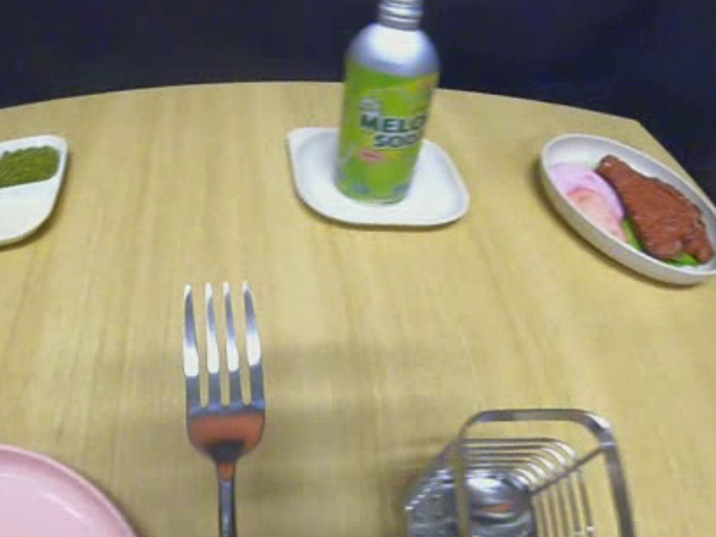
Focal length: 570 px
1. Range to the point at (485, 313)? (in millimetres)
405 mm
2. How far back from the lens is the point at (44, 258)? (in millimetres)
404 mm
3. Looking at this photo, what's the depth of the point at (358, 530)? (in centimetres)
27.4 cm
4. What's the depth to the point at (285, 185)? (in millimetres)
496 mm
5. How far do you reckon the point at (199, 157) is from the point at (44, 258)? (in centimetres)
18.6 cm
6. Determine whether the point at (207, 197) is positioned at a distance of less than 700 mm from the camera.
Yes
